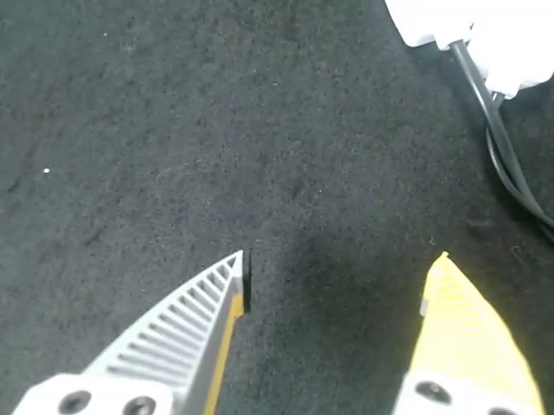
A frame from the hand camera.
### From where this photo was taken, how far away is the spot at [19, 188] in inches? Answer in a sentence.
I'd estimate 6.4 in.

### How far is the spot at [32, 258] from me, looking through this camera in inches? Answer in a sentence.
It's 6.3 in away.

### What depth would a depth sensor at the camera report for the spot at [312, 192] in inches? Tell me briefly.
About 6.2 in.

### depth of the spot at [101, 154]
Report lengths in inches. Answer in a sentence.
The depth is 6.4 in.

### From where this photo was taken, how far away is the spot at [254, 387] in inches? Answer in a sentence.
It's 5.9 in away.

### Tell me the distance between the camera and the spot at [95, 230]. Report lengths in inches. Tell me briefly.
Approximately 6.3 in.

